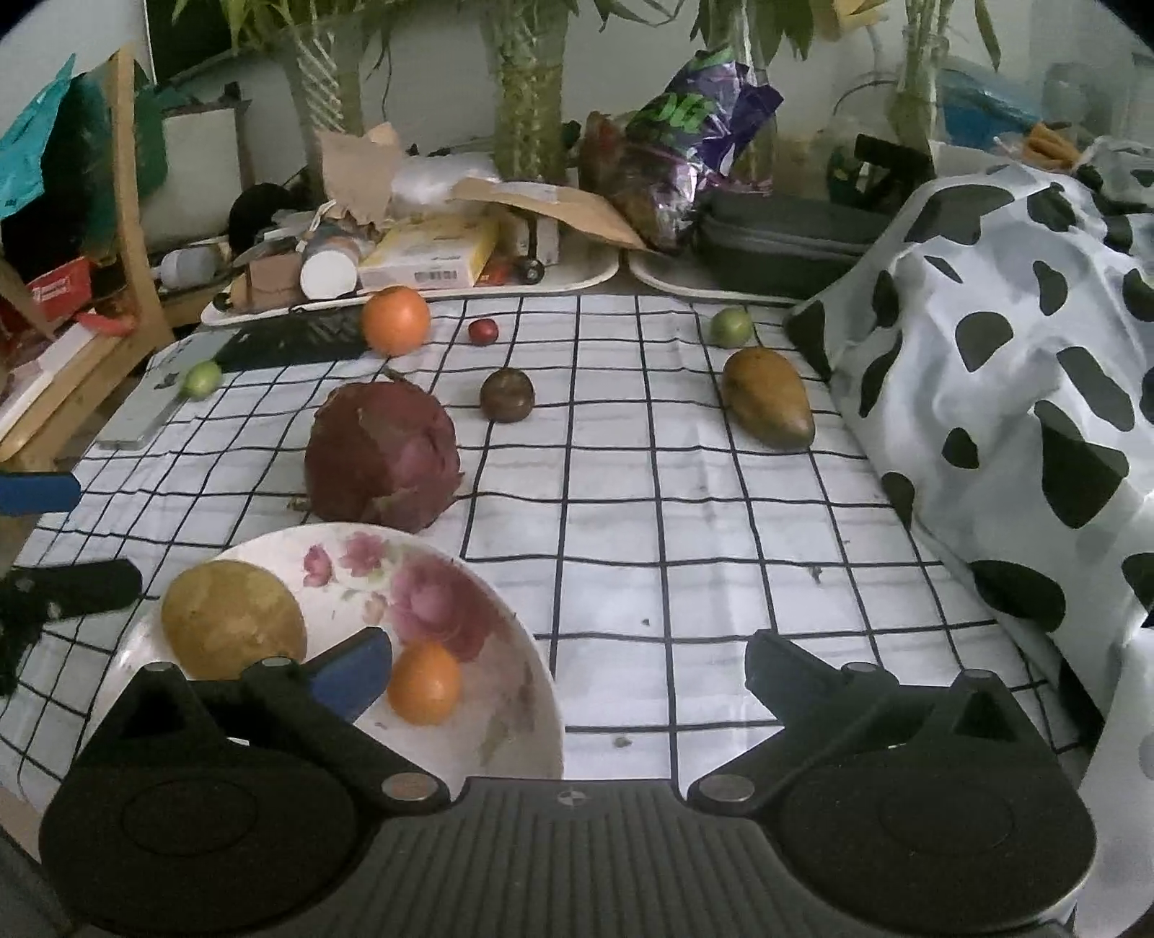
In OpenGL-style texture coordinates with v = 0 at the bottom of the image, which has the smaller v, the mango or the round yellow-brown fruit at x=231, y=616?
the round yellow-brown fruit
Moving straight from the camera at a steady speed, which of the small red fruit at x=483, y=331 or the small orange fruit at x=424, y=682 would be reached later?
the small red fruit
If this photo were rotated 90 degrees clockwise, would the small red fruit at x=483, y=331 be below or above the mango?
above
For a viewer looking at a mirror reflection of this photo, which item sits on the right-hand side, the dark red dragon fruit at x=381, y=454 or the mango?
the dark red dragon fruit
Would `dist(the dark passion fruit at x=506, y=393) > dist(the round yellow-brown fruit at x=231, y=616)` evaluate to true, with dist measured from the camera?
yes
